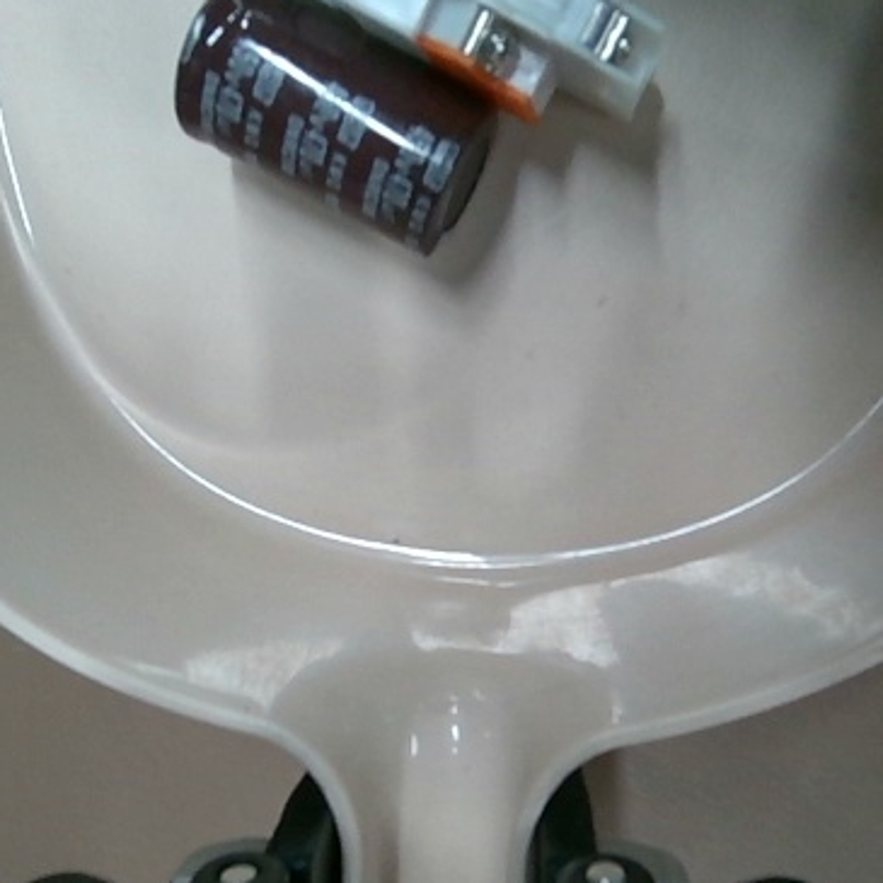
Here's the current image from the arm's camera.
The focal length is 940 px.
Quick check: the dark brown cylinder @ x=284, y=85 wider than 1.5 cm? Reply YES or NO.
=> YES
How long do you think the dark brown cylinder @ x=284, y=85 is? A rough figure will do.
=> around 6 cm
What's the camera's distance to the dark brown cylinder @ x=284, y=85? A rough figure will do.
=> around 17 cm
